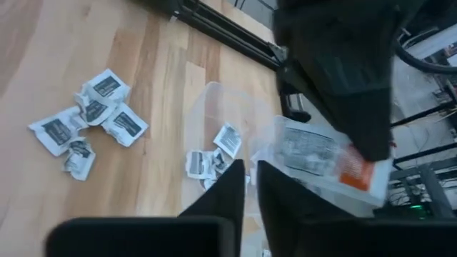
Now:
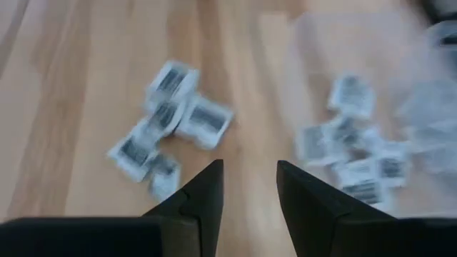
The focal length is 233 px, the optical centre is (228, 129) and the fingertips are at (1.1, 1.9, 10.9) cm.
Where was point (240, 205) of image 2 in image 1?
[135, 192]
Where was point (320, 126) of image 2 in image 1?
[204, 153]
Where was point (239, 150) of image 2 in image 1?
[145, 153]
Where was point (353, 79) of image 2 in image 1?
[231, 130]
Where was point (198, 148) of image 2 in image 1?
[113, 144]
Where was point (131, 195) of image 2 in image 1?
[43, 165]
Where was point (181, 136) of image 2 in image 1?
[102, 131]
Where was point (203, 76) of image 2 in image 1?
[132, 94]
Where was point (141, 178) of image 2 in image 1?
[58, 154]
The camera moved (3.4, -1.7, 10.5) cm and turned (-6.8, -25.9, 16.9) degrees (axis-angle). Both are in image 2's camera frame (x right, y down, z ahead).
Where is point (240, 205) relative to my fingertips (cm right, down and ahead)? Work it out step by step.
Same point in image 1: (135, 192)
Lens distortion: small
With the camera's turn undone = (135, 192) rotated by (6.8, 25.9, -16.9) degrees = (261, 168)
Shift in y = 168 - 205 = -37 px
Pixels from centre = 168 - 129 = 39 px
Depth = (focal length × move down - pixels from centre × move ahead) / shift = (233 × (-1.7) - 39 × 10.5) / (-37) = (-396.1 - 409.5) / (-37) = -805.6 / (-37) = 21.8 cm
Right of the camera = (x - centre x) × depth / focal length = (240 - 228) × 21.8 / 233 = 1.1 cm
Down from the camera = (y - centre y) × depth / focal length = (205 - 129) × 21.8 / 233 = 7.1 cm
From the fingertips = (right, down, depth) - fingertips = (1.1, 7.1, 21.8) - (1.1, 1.9, 10.9) = (0.0, 5.2, 10.9) cm
Between the fingers? no
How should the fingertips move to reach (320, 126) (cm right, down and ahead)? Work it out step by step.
Same point in image 1: (204, 153)
Lens distortion: small
With the camera's turn undone = (204, 153) rotated by (6.8, 25.9, -16.9) degrees = (316, 116)
Shift in y = 116 - 126 = -10 px
Pixels from centre = 116 - 129 = -13 px
Depth = (focal length × move down - pixels from centre × move ahead) / shift = (233 × (-1.7) - (-13) × 10.5) / (-10) = (-396.1 - (-136.5)) / (-10) = -259.6 / (-10) = 26.0 cm
Right of the camera = (x - centre x) × depth / focal length = (320 - 228) × 26.0 / 233 = 10.3 cm
Down from the camera = (y - centre y) × depth / focal length = (126 - 129) × 26.0 / 233 = -0.3 cm
From the fingertips = (right, down, depth) - fingertips = (10.3, -0.3, 26.0) - (1.1, 1.9, 10.9) = (9.2, -2.2, 15.1) cm
Between the fingers? no
